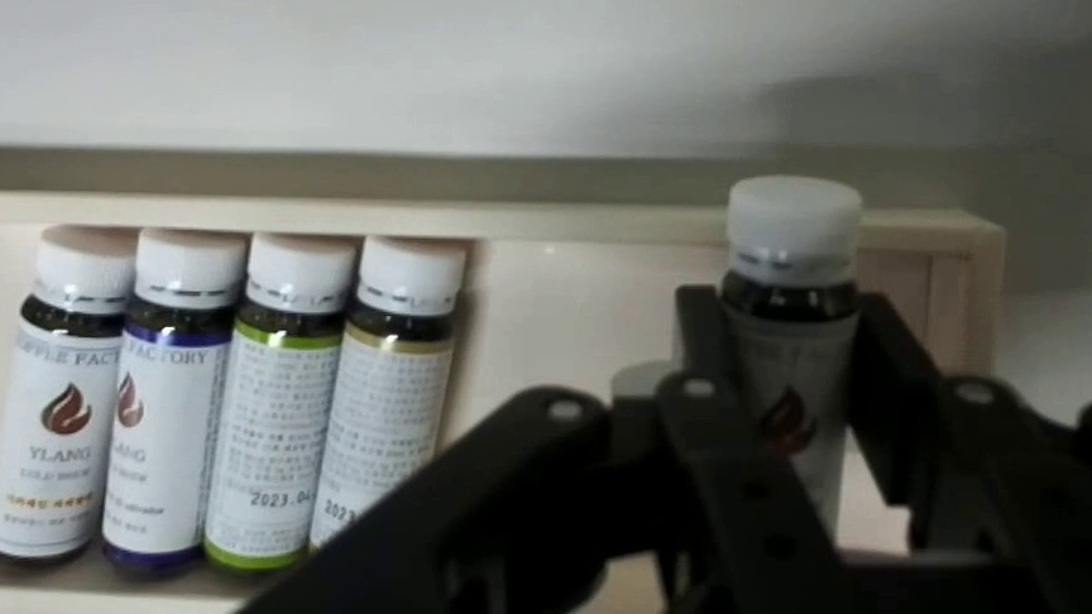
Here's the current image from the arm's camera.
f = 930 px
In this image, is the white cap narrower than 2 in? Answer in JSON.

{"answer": true}

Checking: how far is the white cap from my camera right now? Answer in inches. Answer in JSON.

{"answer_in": 6.1}

